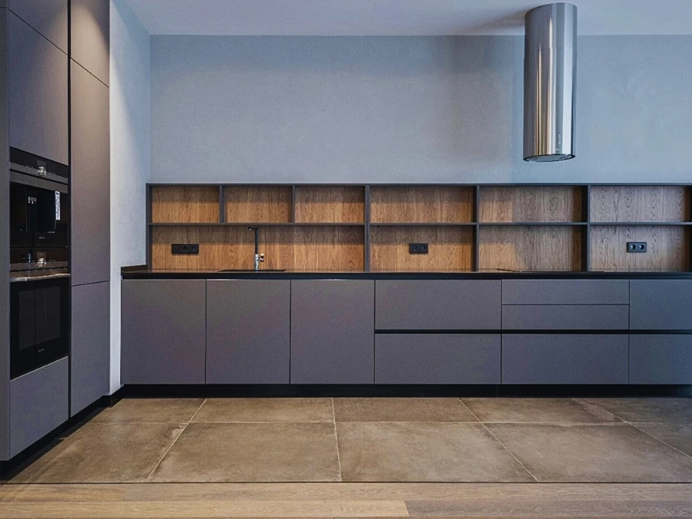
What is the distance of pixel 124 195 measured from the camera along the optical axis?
357cm

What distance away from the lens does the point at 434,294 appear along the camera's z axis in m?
3.62

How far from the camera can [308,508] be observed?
206 centimetres

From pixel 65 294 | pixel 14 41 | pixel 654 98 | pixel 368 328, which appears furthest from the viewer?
pixel 654 98

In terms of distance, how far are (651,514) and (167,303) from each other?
283 centimetres

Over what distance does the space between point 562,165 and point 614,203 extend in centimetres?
50

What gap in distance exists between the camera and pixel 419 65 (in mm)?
4194

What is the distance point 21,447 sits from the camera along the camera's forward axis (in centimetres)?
234

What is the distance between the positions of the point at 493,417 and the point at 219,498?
1767 mm

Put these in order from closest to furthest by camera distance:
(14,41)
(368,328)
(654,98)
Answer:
(14,41)
(368,328)
(654,98)

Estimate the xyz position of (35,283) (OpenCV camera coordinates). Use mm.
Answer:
(-1437, 110, 2445)

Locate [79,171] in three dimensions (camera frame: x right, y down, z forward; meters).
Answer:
(-1.46, -0.48, 2.91)

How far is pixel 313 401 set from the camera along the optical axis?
3.52 metres

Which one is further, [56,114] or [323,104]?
[323,104]

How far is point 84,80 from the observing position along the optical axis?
9.69 feet

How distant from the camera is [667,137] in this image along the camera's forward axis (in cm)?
424

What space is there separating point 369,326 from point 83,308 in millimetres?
1747

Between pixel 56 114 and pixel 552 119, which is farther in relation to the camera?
pixel 552 119

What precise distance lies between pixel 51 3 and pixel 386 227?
2.59 m

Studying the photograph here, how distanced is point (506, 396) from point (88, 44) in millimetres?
3393

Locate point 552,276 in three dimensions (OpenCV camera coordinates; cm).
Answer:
(137, 11, 365)

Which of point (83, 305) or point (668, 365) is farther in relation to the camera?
point (668, 365)

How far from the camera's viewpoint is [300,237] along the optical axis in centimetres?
419
